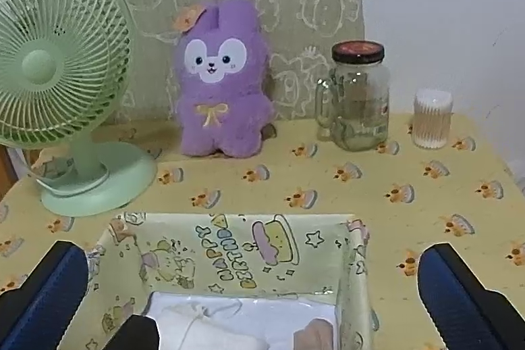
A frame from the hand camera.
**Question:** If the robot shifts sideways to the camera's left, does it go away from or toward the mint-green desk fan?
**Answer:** Toward

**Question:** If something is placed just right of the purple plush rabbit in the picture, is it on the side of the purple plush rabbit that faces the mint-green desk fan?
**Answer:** No

